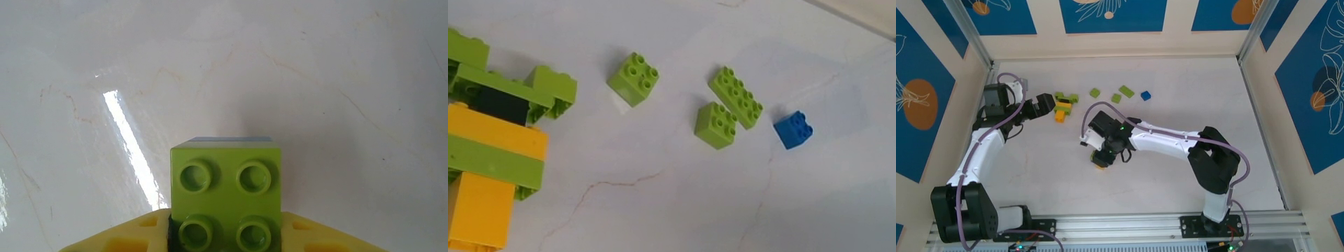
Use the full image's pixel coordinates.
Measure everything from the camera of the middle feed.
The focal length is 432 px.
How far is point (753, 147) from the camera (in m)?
0.438
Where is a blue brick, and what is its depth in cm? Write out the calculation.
Position in the image: (793, 130)
Endpoints: (786, 116), (802, 144)
Size in the image = √((802 - 786)² + (144 - 116)²) = 32 px
Physical size ≈ 3.4 cm
Depth = focal length · physical size / size in the image = 432 · 3.4 / 32 = 45.9 cm
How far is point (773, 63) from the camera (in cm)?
50.7
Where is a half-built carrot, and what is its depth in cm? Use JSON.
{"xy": [486, 159], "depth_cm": 24.6}
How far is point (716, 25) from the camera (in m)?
0.468
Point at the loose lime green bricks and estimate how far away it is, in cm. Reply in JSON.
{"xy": [713, 123], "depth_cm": 38.5}
